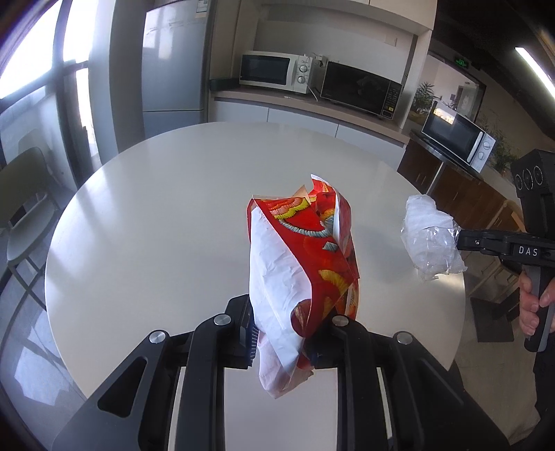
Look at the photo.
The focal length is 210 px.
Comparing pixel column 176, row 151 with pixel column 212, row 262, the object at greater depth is pixel column 176, row 151.
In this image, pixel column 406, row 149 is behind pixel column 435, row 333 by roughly 75 centimeters.
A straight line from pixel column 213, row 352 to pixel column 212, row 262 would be 18 centimeters long.
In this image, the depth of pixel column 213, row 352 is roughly 6 centimeters.
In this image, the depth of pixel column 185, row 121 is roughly 111 centimeters.
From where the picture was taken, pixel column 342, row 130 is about 101 centimeters away.
